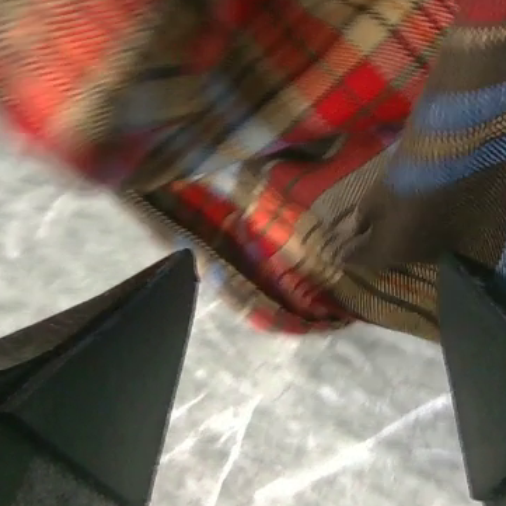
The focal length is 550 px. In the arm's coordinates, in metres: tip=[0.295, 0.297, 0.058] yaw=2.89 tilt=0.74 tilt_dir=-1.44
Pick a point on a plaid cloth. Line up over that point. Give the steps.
Plaid cloth: at (355, 73)
Where the gripper would land: (342, 244)
Offset right in the image: about 0.013 m
Offset up in the image: about 0.051 m
Image right, in the arm's axes = (cos(yaw), sin(yaw)) = (cos(2.89), sin(2.89)) = (-0.969, 0.249)
Image up, in the arm's axes = (-sin(yaw), cos(yaw)) = (-0.249, -0.969)
Move = offset right * image right + offset up * image up = 0.013 * (-0.969, 0.249) + 0.051 * (-0.249, -0.969) = (-0.025, -0.046) m
New position = tip + move = (0.295, 0.297) + (-0.025, -0.046) = (0.270, 0.251) m
Distance to move = sqrt((-0.025)^2 + (-0.046)^2) = 0.052 m
Already lined up (within 0.02 m)? 0.052 >= 0.02, so no
